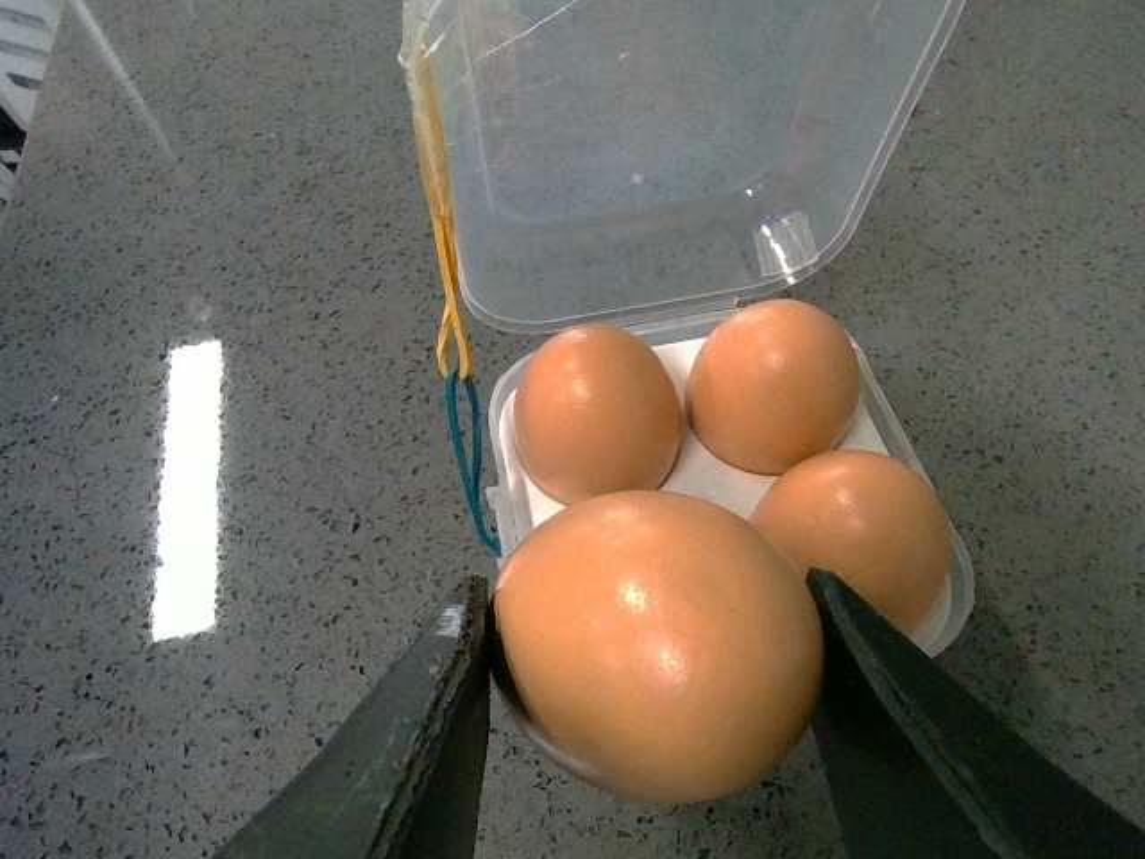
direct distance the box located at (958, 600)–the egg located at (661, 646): 0.100 meters
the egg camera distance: 0.081 meters
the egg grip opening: 0.041 meters
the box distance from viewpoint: 0.150 meters
